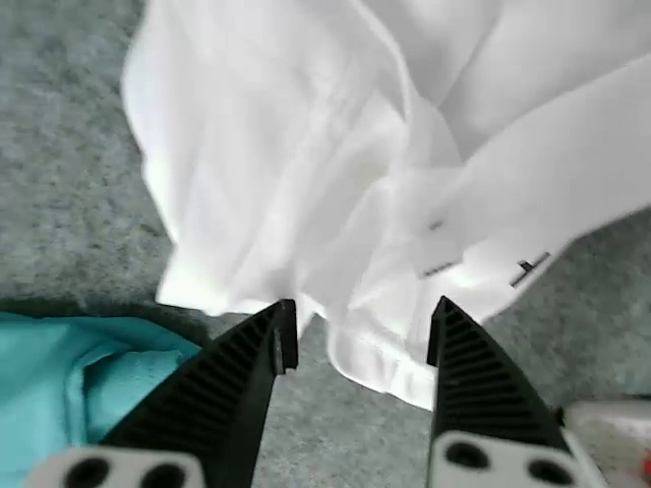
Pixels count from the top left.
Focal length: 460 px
* **the spot at pixel (231, 158) observed depth (cm):** 15.7
* **farther object (the spot at pixel (537, 327) | the spot at pixel (480, 58)):** spot at pixel (537, 327)
* **nearer item, the spot at pixel (538, 27) vs the spot at pixel (341, 424):** spot at pixel (538, 27)
* **the spot at pixel (140, 128) camera range (cm):** 16.1
* **Euclidean distance the spot at pixel (231, 158) to the spot at pixel (341, 424) (cm):** 16.0
* **the spot at pixel (155, 94) distance to camera (cm):** 15.9
